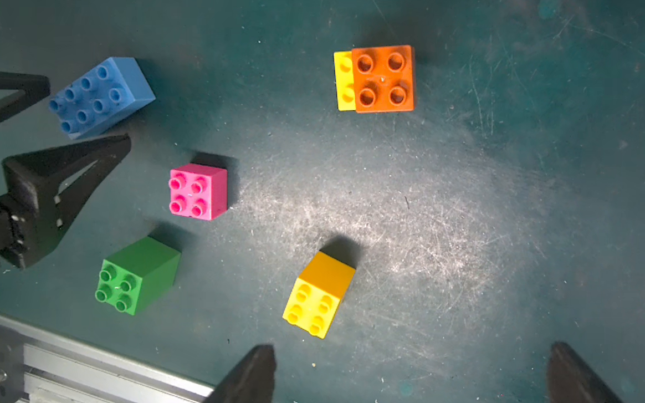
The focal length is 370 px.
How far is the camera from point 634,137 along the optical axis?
0.652 feet

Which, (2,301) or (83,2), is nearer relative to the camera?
(83,2)

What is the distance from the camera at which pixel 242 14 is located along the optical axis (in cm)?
26.7

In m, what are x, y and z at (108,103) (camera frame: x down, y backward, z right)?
(-0.067, -0.295, -0.147)

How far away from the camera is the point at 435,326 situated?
0.924 feet

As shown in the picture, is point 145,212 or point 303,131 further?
point 145,212

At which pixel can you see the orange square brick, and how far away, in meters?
[382, 78], 0.189 meters

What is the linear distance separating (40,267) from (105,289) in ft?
0.40

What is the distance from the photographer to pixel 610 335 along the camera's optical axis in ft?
0.78

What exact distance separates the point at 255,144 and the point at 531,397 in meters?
0.27

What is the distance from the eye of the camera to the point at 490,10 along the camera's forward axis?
0.686 ft

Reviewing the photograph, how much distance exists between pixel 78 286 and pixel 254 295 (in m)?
0.17

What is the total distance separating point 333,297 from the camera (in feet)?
0.85

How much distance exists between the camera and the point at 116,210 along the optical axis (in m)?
0.35

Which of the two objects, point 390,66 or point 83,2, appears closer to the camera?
point 390,66

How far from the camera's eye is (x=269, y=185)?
0.974ft

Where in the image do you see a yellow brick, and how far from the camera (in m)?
[342, 82], 0.214 m

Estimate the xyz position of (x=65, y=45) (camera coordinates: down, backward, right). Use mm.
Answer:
(-115, -324, -194)

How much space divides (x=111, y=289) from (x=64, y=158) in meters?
0.10
